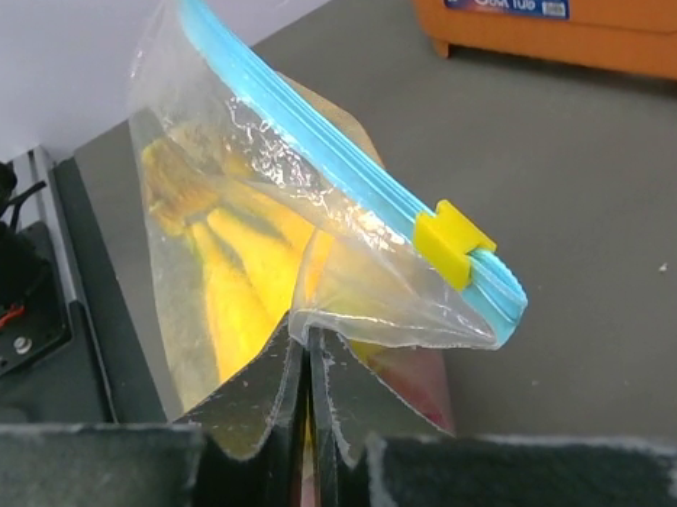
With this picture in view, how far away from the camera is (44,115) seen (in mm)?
733

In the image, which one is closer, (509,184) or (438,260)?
(438,260)

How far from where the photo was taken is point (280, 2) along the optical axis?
2.623ft

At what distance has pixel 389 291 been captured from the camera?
0.128 m

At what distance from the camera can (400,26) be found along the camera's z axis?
647 millimetres

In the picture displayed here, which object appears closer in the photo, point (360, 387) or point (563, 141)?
point (360, 387)

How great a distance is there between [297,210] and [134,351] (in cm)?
33.7

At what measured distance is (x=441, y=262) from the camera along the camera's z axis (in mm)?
104

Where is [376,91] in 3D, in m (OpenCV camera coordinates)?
(0.037, -0.162, 0.568)

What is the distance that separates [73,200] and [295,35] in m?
0.342

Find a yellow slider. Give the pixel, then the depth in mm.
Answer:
(454, 244), 100 mm

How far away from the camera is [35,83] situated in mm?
708

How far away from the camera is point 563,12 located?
1.397 feet

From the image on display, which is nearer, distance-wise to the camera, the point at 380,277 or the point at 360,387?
the point at 360,387

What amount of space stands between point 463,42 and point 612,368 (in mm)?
342

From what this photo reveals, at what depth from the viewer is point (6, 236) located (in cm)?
47.3

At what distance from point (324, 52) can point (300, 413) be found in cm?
63.8

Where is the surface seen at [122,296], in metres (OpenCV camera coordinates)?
(-0.187, 0.037, 0.486)
